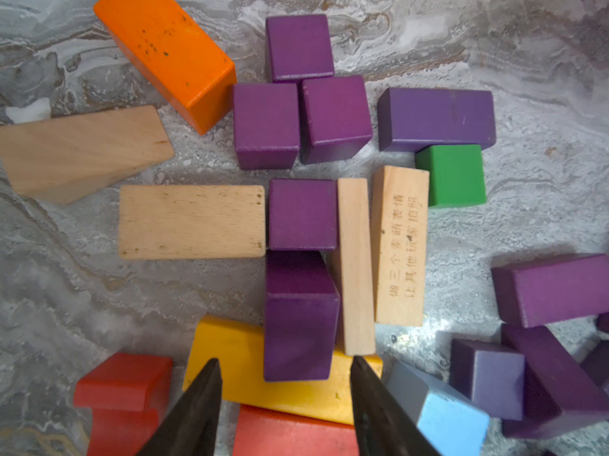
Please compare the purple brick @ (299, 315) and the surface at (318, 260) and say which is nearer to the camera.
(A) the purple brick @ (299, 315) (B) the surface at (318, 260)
(A)
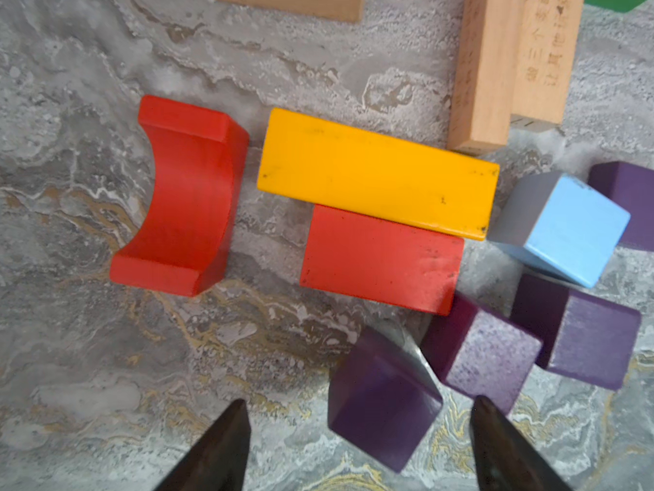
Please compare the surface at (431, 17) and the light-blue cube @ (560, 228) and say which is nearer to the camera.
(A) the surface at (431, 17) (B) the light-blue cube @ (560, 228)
(B)
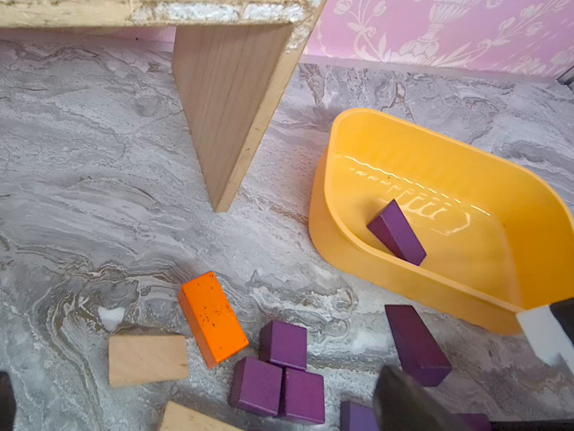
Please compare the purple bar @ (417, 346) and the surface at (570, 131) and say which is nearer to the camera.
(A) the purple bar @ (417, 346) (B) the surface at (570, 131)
(A)
